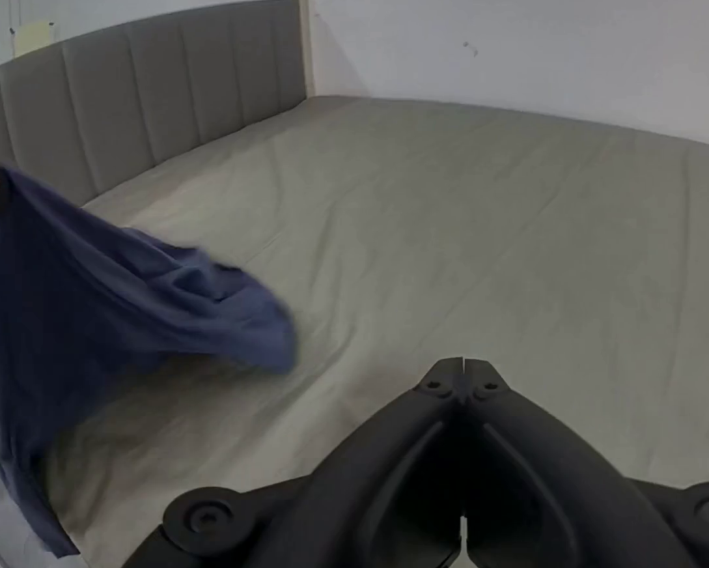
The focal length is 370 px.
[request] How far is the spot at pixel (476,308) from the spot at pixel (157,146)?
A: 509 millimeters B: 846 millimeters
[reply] B
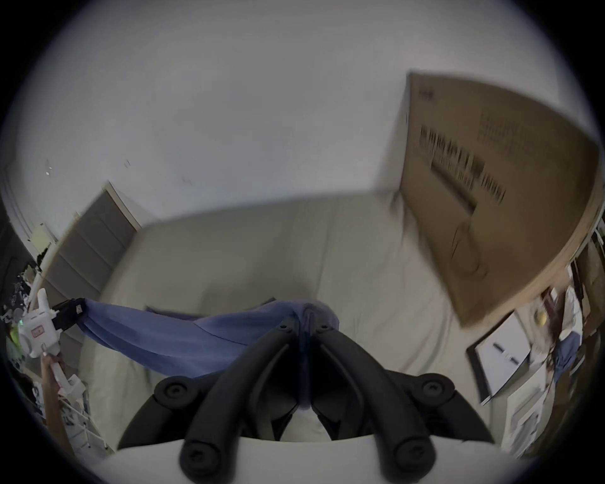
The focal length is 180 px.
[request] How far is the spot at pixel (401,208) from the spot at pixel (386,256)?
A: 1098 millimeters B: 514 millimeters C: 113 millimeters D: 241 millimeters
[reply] D
